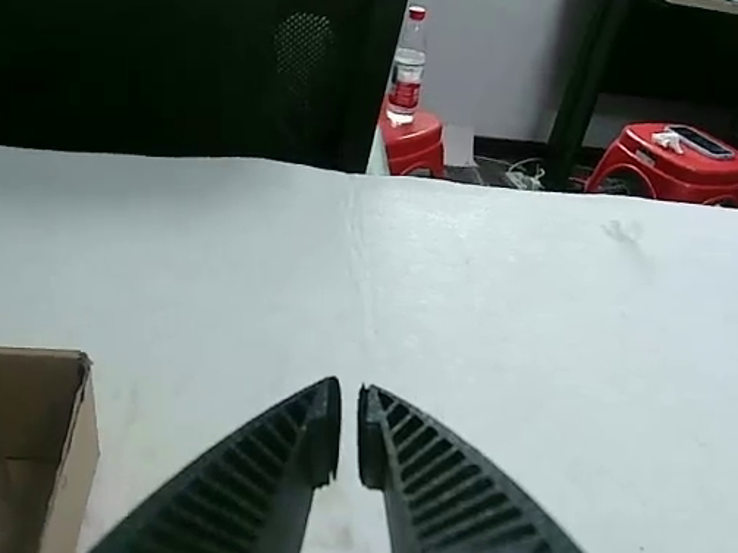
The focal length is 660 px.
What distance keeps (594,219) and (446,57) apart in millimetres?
1699

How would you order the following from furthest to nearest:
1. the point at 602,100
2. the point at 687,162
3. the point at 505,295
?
the point at 602,100
the point at 687,162
the point at 505,295

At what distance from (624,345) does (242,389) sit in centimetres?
20.7

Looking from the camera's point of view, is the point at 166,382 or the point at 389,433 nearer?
the point at 389,433

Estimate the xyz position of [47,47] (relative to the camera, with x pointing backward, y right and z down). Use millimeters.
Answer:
(-483, -228, -162)

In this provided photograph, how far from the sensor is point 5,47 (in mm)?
482

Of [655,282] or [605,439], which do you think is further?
[655,282]

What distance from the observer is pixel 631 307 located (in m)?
0.39

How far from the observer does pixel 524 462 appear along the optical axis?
0.28 metres

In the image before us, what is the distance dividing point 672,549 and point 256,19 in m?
0.42

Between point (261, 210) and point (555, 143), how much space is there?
1827 mm

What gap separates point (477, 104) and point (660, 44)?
0.55 meters

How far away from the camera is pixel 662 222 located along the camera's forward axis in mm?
491

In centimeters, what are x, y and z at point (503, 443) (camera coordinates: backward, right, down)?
(-28.6, 5.9, 7.3)

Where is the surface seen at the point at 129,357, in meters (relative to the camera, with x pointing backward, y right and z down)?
(-0.295, -0.106, 0.036)

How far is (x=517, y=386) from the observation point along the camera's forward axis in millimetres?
318

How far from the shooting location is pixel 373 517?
0.24m

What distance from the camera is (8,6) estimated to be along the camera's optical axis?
18.17 inches

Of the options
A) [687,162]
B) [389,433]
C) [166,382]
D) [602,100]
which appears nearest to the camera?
[389,433]

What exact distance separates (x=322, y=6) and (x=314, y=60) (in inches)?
1.83

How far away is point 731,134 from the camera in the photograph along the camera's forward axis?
1.98m

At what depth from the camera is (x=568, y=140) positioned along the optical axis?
80.52 inches

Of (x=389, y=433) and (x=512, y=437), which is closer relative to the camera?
(x=389, y=433)
